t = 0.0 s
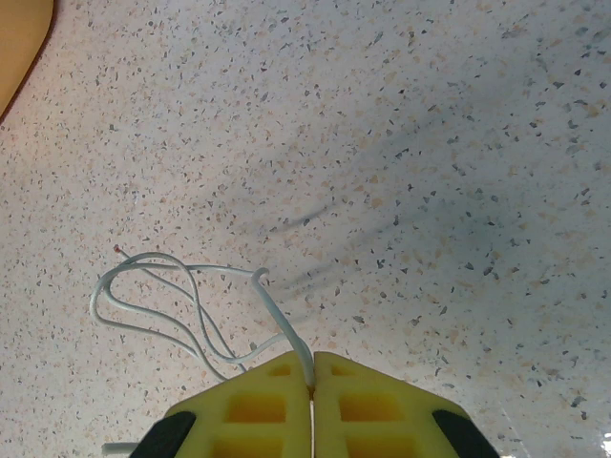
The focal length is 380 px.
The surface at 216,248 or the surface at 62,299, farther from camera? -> surface at 62,299
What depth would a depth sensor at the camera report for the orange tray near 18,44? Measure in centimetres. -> 22.0
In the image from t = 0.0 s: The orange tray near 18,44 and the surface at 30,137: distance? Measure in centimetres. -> 5.5
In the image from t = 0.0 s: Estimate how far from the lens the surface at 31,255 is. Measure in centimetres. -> 23.5
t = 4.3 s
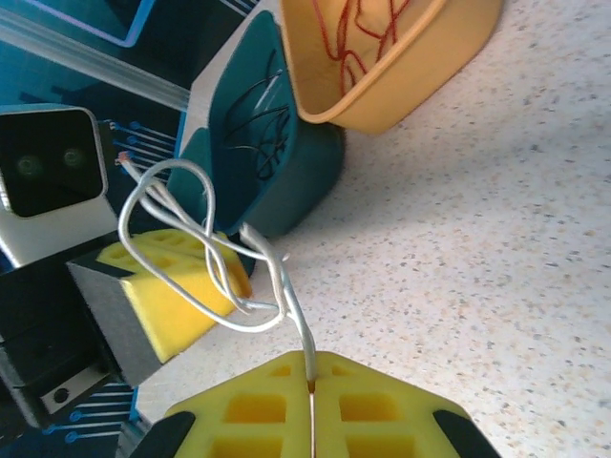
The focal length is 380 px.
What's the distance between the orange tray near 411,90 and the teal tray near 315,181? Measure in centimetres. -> 11.1
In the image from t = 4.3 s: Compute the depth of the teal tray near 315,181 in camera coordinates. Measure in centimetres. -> 33.3
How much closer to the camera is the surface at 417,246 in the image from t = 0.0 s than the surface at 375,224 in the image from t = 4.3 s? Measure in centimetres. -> 16.7
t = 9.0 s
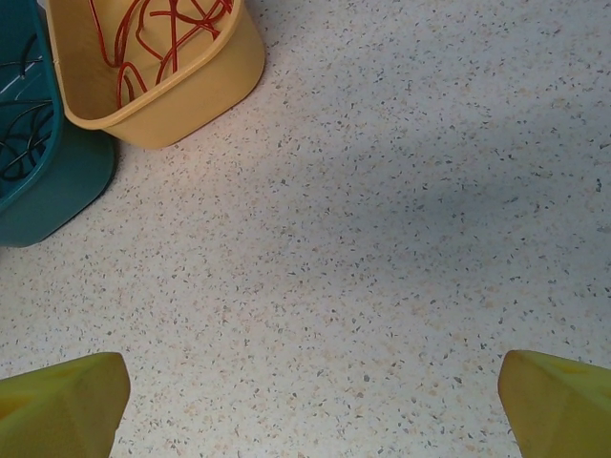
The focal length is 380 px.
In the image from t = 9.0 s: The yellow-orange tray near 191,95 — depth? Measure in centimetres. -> 26.9
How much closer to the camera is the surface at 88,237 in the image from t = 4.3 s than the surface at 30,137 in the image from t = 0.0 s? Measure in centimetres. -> 6.6
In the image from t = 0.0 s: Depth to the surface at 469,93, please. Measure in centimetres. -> 12.8
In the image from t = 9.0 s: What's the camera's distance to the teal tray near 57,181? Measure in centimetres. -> 28.4
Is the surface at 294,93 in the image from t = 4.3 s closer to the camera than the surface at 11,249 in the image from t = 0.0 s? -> No.
